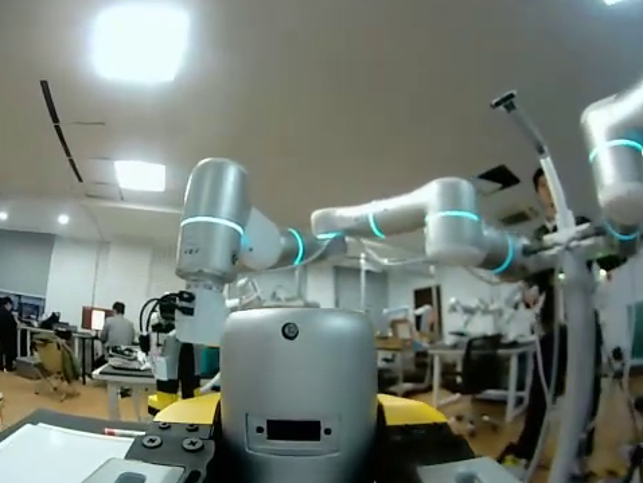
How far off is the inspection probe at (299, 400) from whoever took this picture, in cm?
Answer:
Around 6.6 cm.
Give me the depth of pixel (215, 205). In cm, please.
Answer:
Around 38.9 cm.
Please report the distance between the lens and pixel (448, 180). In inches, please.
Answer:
Around 22.3 in.
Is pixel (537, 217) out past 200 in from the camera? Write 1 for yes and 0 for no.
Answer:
0
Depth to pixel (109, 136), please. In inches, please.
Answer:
Around 79.0 in.
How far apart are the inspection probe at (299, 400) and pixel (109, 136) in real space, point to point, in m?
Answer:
Around 2.962 m.
